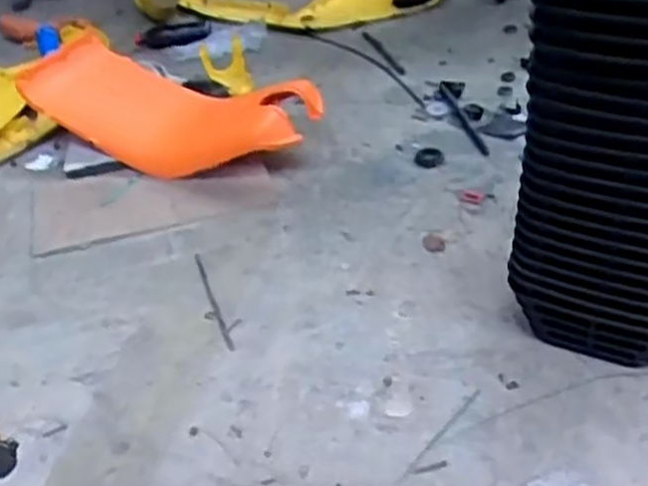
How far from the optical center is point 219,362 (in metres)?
1.158

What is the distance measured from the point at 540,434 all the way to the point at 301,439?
1.054 feet

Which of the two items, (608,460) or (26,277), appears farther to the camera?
(26,277)

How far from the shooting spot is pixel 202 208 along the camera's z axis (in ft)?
4.492

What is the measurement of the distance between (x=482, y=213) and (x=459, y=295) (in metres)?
0.166

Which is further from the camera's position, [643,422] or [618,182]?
[643,422]

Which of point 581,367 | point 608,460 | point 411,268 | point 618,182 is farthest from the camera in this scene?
point 411,268

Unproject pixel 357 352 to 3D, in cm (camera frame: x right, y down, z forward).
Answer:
(5.0, 16.2, 115.4)

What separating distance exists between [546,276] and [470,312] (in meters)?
0.189

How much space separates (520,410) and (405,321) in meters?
0.222

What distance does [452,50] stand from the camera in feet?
5.024

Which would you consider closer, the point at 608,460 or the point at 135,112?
the point at 608,460

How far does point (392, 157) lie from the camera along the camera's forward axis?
55.97 inches

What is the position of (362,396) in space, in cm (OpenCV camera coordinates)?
(5.5, 21.9, 110.4)

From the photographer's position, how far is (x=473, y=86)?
58.74 inches

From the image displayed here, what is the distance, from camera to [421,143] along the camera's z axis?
4.689ft

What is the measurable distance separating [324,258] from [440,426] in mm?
341

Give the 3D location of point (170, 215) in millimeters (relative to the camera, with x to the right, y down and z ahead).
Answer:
(-269, -48, 1358)

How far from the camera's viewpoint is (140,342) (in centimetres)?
118.9

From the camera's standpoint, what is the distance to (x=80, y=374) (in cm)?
115.0

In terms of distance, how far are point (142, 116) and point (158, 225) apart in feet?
0.699

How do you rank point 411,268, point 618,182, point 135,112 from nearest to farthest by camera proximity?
point 618,182 < point 411,268 < point 135,112

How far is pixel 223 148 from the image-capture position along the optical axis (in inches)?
54.41
